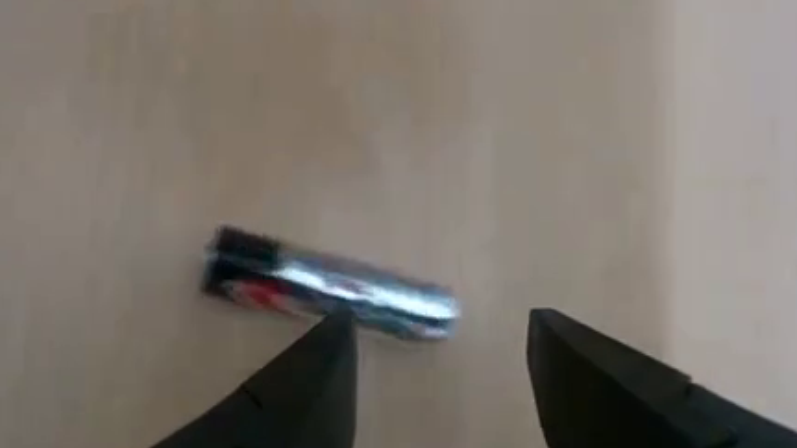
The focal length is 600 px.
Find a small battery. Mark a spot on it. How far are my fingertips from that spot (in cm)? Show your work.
Where the fingertips would meet: at (440, 334), depth ≈ 10.9 cm
Small battery: at (280, 276), depth ≈ 11.4 cm
Forward = object depth − fingertip depth = 11.4 − 10.9 = 0.5 cm
Right of the fingertips ≈ -3.0 cm
Down from the fingertips ≈ -1.0 cm
Straight-line distance = √(forward² + right² + down²) = √(0.5² + (-3.0)² + (-1.0)²) = 3.2 cm
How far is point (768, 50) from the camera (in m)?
0.17
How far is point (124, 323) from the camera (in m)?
0.11
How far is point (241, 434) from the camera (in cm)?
6.3
